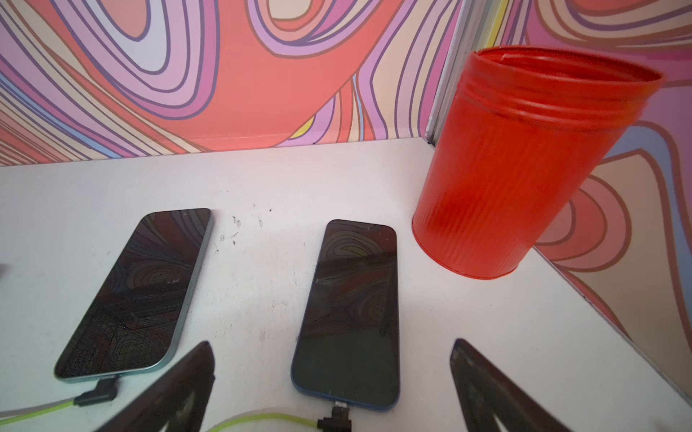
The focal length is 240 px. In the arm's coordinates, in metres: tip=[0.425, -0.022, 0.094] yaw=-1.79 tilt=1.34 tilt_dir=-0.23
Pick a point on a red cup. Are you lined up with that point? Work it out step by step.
Red cup: pixel (544, 107)
Going straight down, the gripper lands at: (329, 414)
Error right in the picture ≈ 0.114 m
Error up in the picture ≈ 0.102 m
Picture right, in the arm's axes = (cos(yaw), sin(yaw)) = (cos(-1.79), sin(-1.79)) = (-0.217, -0.976)
Picture up, in the arm's axes = (-sin(yaw), cos(yaw)) = (0.976, -0.217)
Move = error right × picture right + error up × picture up = 0.114 × (-0.217, -0.976) + 0.102 × (0.976, -0.217) = (0.075, -0.133) m
New position = tip + move = (0.425, -0.022) + (0.075, -0.133) = (0.500, -0.155) m
Length of the move = √(0.075² + (-0.133)²) = 0.153 m
Lined up (within 0.02 m)? 0.153 ≥ 0.02, so no
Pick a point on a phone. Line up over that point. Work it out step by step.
Phone: pixel (126, 336)
Going straight down, the gripper lands at: (329, 414)
Error right in the picture ≈ -0.144 m
Error up in the picture ≈ 0.038 m
Picture right, in the arm's axes = (cos(yaw), sin(yaw)) = (cos(-1.79), sin(-1.79)) = (-0.217, -0.976)
Picture up, in the arm's axes = (-sin(yaw), cos(yaw)) = (0.976, -0.217)
Move = error right × picture right + error up × picture up = -0.144 × (-0.217, -0.976) + 0.038 × (0.976, -0.217) = (0.068, 0.132) m
New position = tip + move = (0.425, -0.022) + (0.068, 0.132) = (0.493, 0.110) m
Length of the move = √(0.068² + 0.132²) = 0.148 m
Lined up already (within 0.02 m)? 0.148 ≥ 0.02, so no
